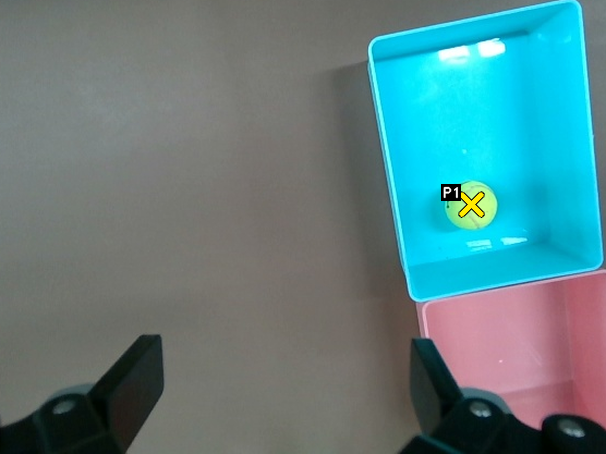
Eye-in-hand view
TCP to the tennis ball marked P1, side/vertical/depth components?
To get to the tennis ball marked P1: 0.212 meters right, 0.003 meters up and 0.379 meters forward.
